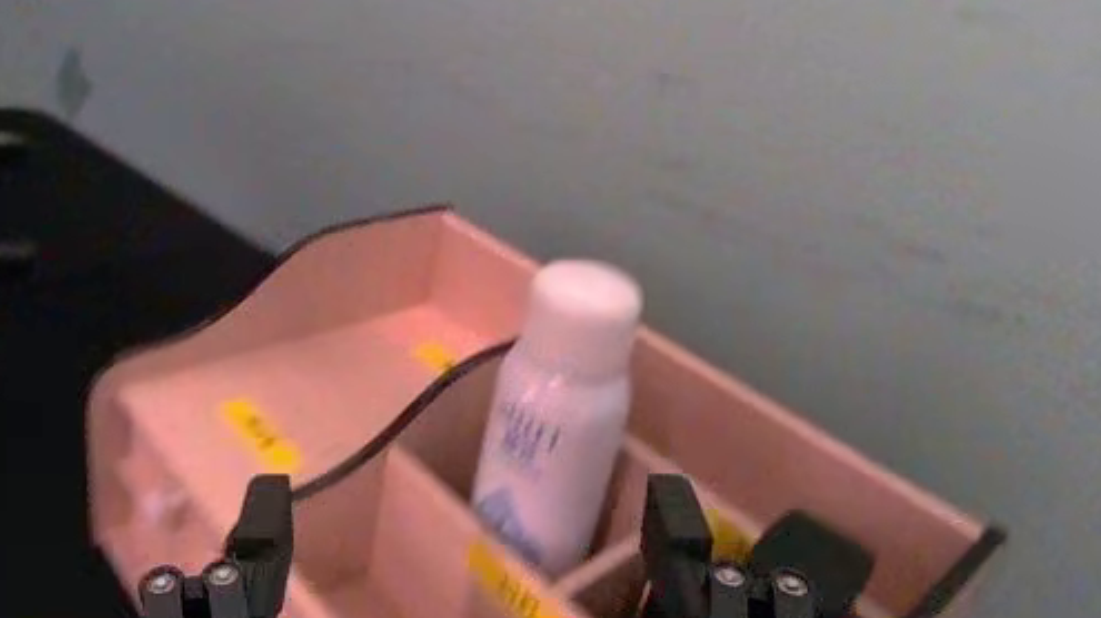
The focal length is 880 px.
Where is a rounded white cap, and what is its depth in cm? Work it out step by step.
Position in the image: (583, 303)
Edge pixels: (569, 371), (595, 263)
Span in pixels = √((595 - 569)² + (371 - 263)²) = 111 px
True span ≈ 3.6 cm
Depth = focal length × true span / span in pixels = 880 × 3.6 / 111 = 28.5 cm
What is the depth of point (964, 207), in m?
0.354
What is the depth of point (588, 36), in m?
0.456
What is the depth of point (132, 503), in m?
0.385
